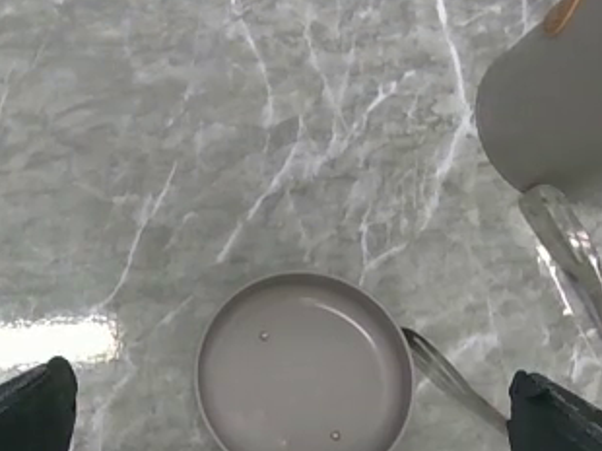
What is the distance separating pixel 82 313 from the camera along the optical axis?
0.39 m

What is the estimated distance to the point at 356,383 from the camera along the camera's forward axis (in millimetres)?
406

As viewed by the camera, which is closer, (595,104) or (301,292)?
(595,104)

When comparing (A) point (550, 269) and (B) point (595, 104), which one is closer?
(B) point (595, 104)

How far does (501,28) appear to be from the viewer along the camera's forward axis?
0.49 m

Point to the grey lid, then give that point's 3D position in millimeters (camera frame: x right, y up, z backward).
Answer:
(301,378), at (1, -81, -401)

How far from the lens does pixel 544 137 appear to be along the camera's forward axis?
1.374 ft

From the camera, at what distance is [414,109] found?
0.46m

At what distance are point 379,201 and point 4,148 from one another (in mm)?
204

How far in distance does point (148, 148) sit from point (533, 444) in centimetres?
32.0

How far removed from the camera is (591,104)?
37.8cm

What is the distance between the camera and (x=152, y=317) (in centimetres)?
39.4

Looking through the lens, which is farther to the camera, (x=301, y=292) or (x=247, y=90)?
(x=247, y=90)

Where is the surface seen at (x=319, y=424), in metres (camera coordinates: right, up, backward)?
(0.010, -0.106, -0.397)

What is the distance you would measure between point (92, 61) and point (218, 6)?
79mm

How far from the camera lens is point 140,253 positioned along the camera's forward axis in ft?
1.31

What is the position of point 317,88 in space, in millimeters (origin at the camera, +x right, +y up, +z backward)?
(10, 78, -449)

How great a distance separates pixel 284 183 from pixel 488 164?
0.13 metres
